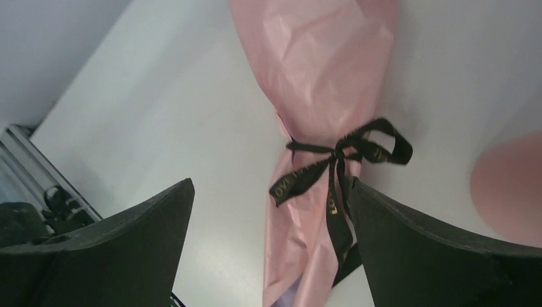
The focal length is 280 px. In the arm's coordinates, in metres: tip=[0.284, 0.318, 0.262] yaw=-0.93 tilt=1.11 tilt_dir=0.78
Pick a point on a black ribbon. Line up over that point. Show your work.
Black ribbon: at (296, 181)
Going straight down, the gripper lands at: (314, 199)
Offset right in the image ≈ -0.015 m
Offset up in the image ≈ 0.018 m
Image right, in the arm's axes = (cos(yaw), sin(yaw)) = (cos(-0.93), sin(-0.93)) = (0.598, -0.802)
Image up, in the arm's axes = (-sin(yaw), cos(yaw)) = (0.802, 0.598)
Move = offset right · image right + offset up · image up = -0.015 · (0.598, -0.802) + 0.018 · (0.802, 0.598) = (0.005, 0.023) m
Goal = tip + move = (0.284, 0.318) + (0.005, 0.023) = (0.289, 0.341) m
Distance to move = √(0.005² + 0.023²) = 0.024 m
Lined up already (within 0.02 m)? 0.024 ≥ 0.02, so no
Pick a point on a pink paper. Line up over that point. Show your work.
Pink paper: at (317, 43)
Going straight down, the gripper lands at: (314, 199)
Offset right in the image ≈ 0.014 m
Offset up in the image ≈ 0.188 m
Image right, in the arm's axes = (cos(yaw), sin(yaw)) = (cos(-0.93), sin(-0.93)) = (0.598, -0.802)
Image up, in the arm's axes = (-sin(yaw), cos(yaw)) = (0.802, 0.598)
Move = offset right · image right + offset up · image up = 0.014 · (0.598, -0.802) + 0.188 · (0.802, 0.598) = (0.159, 0.101) m
Goal = tip + move = (0.284, 0.318) + (0.159, 0.101) = (0.443, 0.419) m
Distance to move = √(0.159² + 0.101²) = 0.188 m
Lined up already (within 0.02 m)? 0.188 ≥ 0.02, so no
